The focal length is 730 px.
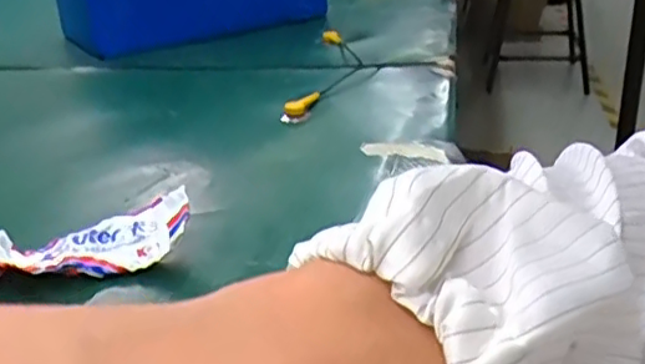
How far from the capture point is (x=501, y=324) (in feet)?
0.488

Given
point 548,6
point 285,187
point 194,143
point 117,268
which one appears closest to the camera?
point 117,268

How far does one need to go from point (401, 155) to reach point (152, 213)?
0.559ft

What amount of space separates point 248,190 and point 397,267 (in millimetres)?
323

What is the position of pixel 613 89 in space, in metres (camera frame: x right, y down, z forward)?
(0.803, -0.256, 1.989)

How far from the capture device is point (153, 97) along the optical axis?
0.592 meters

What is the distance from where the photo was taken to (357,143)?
1.682ft

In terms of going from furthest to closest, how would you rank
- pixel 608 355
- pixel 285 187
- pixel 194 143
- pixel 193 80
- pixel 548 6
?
pixel 548 6, pixel 193 80, pixel 194 143, pixel 285 187, pixel 608 355

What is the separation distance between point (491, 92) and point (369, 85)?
176.4 cm

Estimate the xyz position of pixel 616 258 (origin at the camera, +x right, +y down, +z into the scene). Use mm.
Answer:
(67, 17, 163)

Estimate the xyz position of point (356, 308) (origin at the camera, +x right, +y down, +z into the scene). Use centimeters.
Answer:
(0.7, 2.4, 13.9)

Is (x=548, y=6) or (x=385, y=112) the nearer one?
(x=385, y=112)

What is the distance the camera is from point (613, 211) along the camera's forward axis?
222 millimetres

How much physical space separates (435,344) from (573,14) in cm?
205.0

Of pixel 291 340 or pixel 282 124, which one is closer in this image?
pixel 291 340

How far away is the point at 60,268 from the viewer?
38.0cm

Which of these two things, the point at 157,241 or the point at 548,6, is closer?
the point at 157,241

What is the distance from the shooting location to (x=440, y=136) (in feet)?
1.659

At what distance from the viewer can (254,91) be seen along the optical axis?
0.596m

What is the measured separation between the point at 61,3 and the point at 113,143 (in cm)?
28.5

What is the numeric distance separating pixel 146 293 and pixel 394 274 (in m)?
0.263

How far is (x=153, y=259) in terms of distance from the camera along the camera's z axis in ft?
1.261

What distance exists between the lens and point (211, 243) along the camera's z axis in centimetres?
42.2
